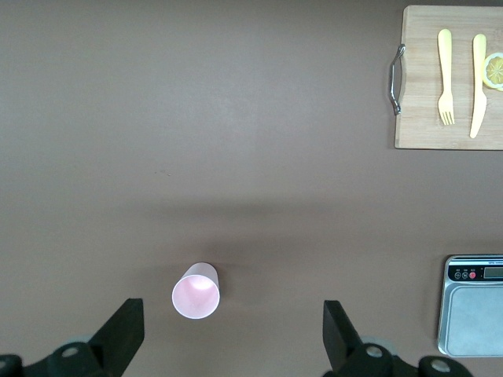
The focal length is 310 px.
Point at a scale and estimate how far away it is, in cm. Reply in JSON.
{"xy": [470, 326], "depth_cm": 57.2}
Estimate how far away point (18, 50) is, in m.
0.500
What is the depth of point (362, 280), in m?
0.585
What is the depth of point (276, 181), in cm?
55.0
